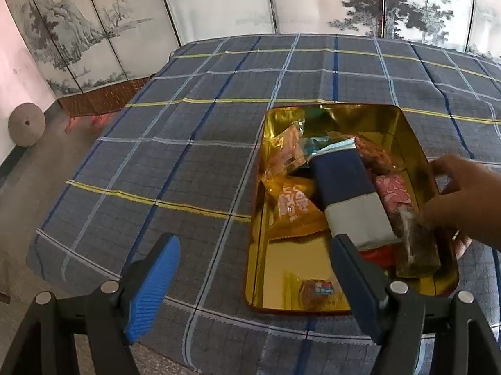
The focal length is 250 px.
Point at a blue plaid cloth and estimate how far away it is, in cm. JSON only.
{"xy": [175, 162], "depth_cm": 34.8}
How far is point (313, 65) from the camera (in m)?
0.474
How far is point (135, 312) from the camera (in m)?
0.064
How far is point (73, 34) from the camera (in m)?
1.162
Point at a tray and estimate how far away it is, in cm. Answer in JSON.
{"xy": [384, 124], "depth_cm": 30.4}
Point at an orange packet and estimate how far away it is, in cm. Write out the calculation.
Location: (298, 218)
Endpoints: (289, 177), (297, 237)
Size in pixels = sqrt((297 - 289)**2 + (237 - 177)**2) = 61 px
Actual size ~ 6.0 cm
Distance from the camera = focal length * actual size / size in pixels = 250 * 6.0 / 61 = 24.6 cm
